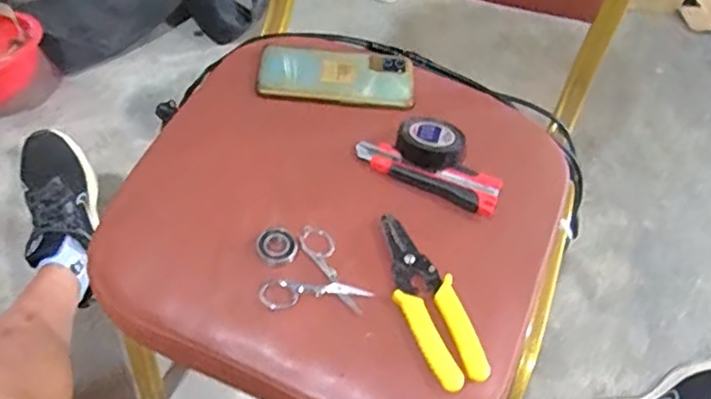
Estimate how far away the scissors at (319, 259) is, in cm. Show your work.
Opposite edges: (258, 294), (374, 295)
Actual size across the view ≈ 9.7 cm
Size in the image = √((374 − 258)² + (295 − 294)²) = 116 px
Focal length ≈ 620 px
Depth = focal length × actual size / size in the image = 620 × 9.7 / 116 = 51.8 cm
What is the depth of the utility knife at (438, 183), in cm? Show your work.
Opposite edges: (354, 153), (498, 198)
Actual size across the view ≈ 14.2 cm
Size in the image = √((498 − 354)² + (198 − 153)²) = 151 px
Depth = focal length × actual size / size in the image = 620 × 14.2 / 151 = 58.3 cm
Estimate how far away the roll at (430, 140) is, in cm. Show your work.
Opposite edges: (395, 143), (465, 143)
Actual size across the view ≈ 6.8 cm
Size in the image = 465 − 395 = 70 px
Depth = focal length × actual size / size in the image = 620 × 6.8 / 70 = 60.2 cm
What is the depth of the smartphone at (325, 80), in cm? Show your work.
Opposite edges: (258, 69), (414, 83)
Actual size across the view ≈ 16.5 cm
Size in the image = √((414 − 258)² + (83 − 69)²) = 157 px
Depth = focal length × actual size / size in the image = 620 × 16.5 / 157 = 65.2 cm
